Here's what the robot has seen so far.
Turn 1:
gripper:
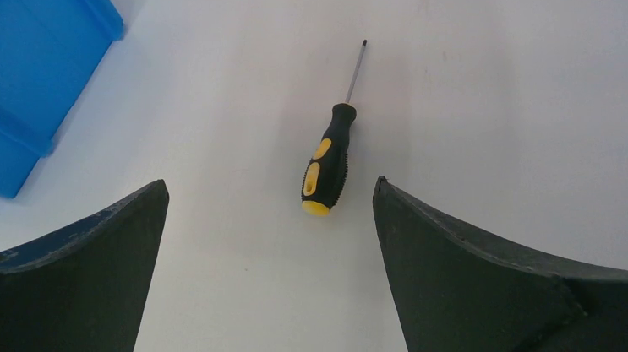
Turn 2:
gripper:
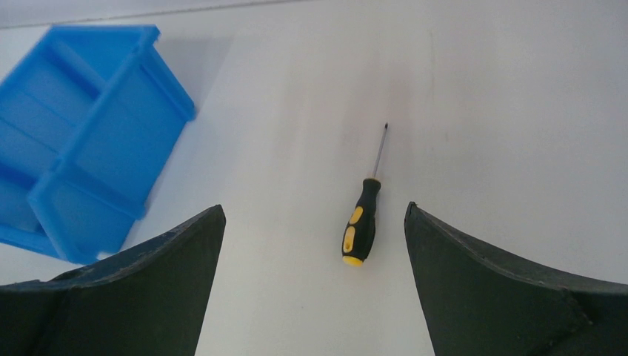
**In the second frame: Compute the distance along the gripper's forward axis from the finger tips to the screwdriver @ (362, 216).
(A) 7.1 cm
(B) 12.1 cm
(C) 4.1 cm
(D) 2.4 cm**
(A) 7.1 cm

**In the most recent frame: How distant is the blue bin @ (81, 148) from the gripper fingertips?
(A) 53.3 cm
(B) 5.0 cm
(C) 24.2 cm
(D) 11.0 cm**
(C) 24.2 cm

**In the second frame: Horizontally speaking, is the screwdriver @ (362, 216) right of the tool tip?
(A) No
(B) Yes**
(B) Yes

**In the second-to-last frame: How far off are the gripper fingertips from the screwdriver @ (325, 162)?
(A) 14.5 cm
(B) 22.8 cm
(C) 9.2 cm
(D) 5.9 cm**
(C) 9.2 cm

